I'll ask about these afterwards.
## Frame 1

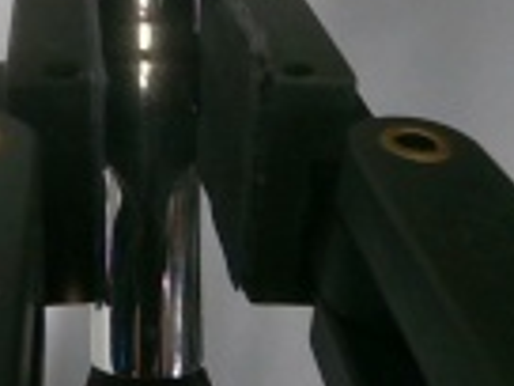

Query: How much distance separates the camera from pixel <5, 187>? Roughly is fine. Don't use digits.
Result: Seven centimetres
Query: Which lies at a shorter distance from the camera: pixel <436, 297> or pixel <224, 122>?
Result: Pixel <436, 297>
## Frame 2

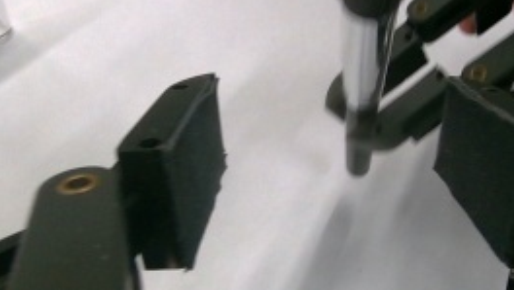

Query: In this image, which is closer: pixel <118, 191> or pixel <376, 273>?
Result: Pixel <118, 191>
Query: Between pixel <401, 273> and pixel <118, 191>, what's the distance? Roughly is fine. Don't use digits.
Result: Seventeen centimetres
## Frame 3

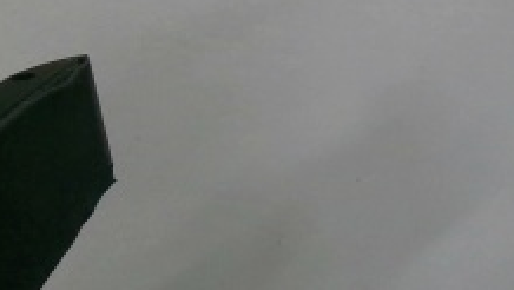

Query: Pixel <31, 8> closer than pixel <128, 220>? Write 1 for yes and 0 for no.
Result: 0
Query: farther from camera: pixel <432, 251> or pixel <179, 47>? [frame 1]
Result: Pixel <179, 47>
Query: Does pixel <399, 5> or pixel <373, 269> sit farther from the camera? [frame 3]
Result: Pixel <399, 5>
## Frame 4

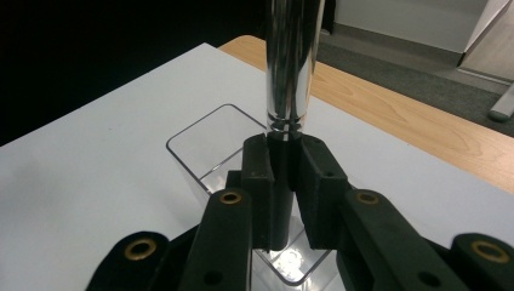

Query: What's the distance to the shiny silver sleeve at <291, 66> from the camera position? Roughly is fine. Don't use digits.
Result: Eight centimetres
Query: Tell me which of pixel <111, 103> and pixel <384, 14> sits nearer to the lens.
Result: Pixel <111, 103>
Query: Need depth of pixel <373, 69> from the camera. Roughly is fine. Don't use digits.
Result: One hundred fifty-eight centimetres
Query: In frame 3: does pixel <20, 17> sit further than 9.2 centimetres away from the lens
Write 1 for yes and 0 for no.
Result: 1
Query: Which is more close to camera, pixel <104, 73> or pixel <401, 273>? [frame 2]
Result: Pixel <401, 273>
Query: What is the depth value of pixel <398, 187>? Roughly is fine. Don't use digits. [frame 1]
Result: Eight centimetres
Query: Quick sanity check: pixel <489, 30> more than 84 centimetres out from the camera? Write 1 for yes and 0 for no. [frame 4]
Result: 1
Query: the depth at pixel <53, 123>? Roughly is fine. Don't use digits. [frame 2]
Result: Twenty-two centimetres
